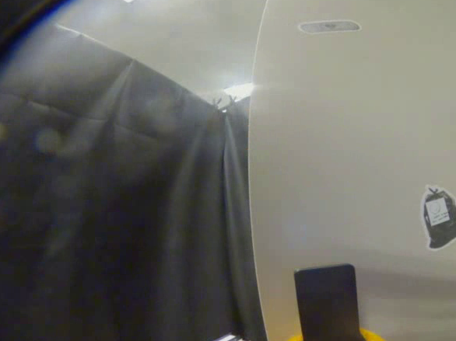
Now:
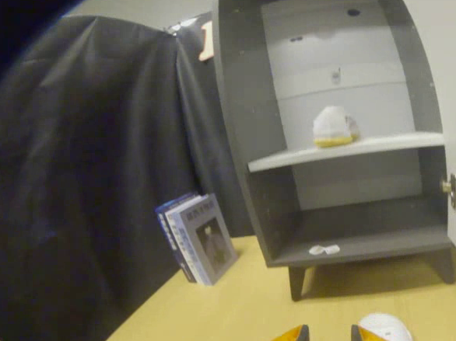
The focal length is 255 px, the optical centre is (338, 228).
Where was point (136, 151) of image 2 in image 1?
[173, 263]
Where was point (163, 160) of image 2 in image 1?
[202, 275]
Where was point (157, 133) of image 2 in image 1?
[197, 244]
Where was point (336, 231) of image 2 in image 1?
out of view
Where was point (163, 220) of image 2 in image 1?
out of view
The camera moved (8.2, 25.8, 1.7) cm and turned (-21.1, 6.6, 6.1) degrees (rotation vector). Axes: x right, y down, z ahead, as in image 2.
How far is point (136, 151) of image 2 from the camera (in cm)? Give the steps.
Match in image 1: (173, 263)
Lens distortion: too large to triangulate
Estimated depth ≈ 66.2 cm
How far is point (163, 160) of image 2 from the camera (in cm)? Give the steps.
Match in image 1: (202, 275)
Lens distortion: too large to triangulate
Estimated depth ≈ 79.0 cm
